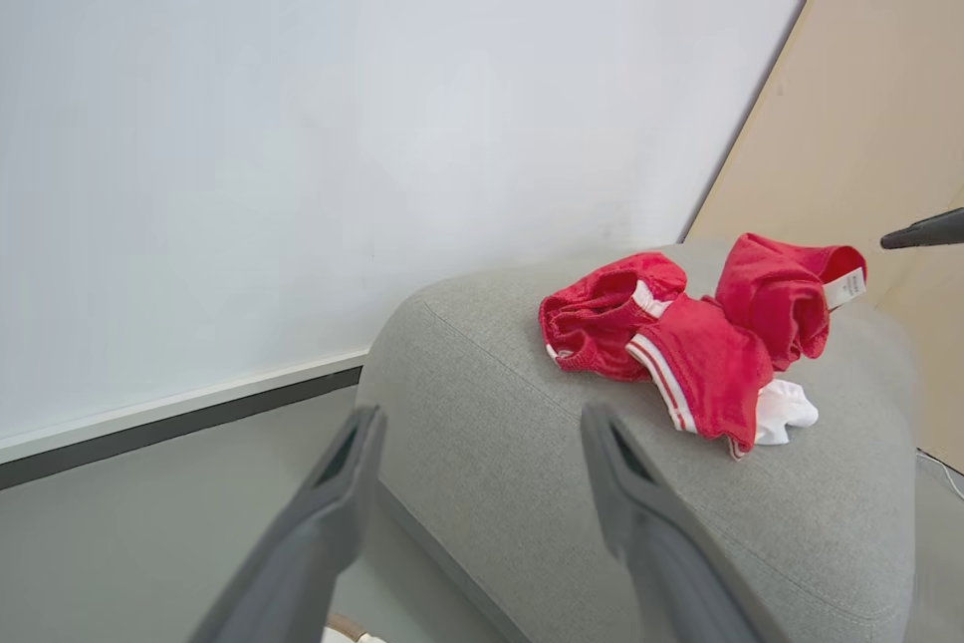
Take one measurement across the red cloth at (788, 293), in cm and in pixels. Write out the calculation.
Physical size ≈ 9.9 cm
Edges: (728, 257), (829, 318)
Apparent size = √((829 - 728)² + (318 - 257)²) = 118 px
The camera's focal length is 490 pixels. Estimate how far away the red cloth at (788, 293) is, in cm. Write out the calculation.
Depth = focal length × physical size / apparent size = 490 × 9.9 / 118 = 41.1 cm
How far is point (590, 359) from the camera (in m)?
0.436
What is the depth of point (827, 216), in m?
1.261
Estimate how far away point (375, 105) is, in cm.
62.0
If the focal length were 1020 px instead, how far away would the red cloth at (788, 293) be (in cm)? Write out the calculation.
Depth = focal length × physical size / apparent size = 1020 × 9.9 / 118 = 85.6 cm
